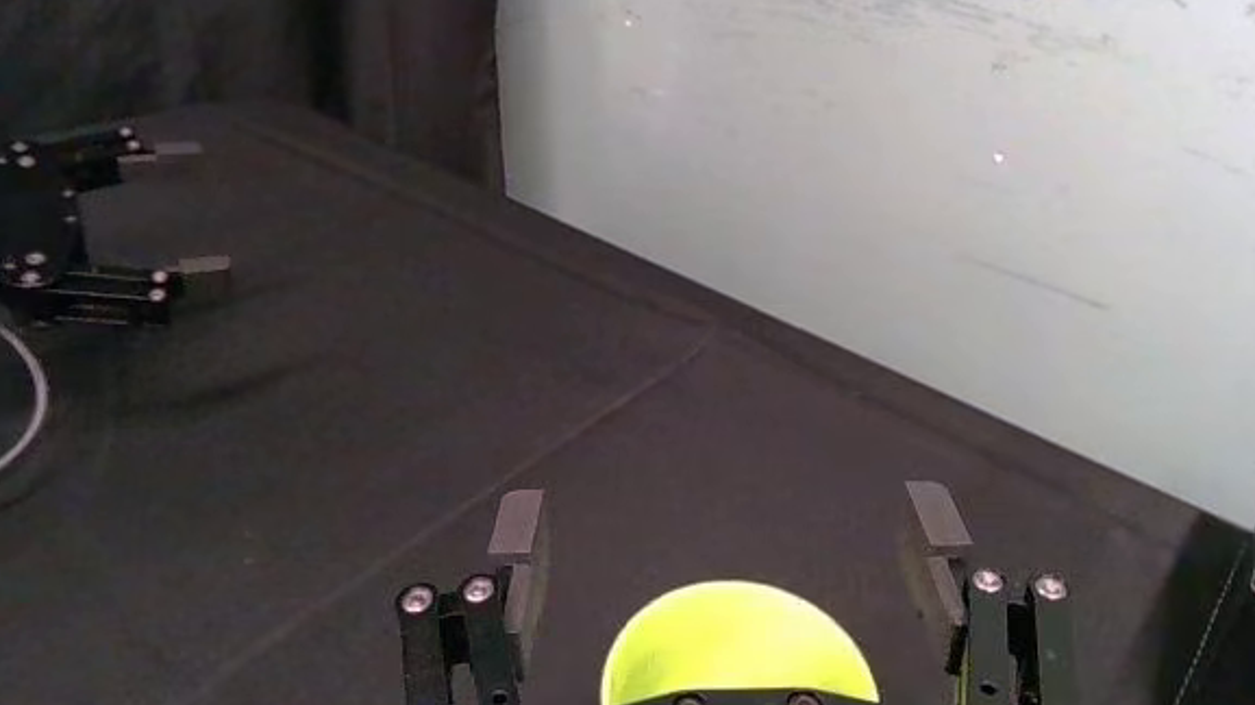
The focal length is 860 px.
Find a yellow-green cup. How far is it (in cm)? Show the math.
Pixel: (738, 640)
Edges: (612, 647), (853, 639)
Apparent size = √((853 − 612)² + (647 − 639)²) = 241 px
Actual size ≈ 6.6 cm
Distance = focal length × actual size ÷ apparent size = 860 × 6.6 ÷ 241 = 23.6 cm
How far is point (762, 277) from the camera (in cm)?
85.9
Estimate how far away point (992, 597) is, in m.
0.152
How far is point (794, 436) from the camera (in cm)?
42.0
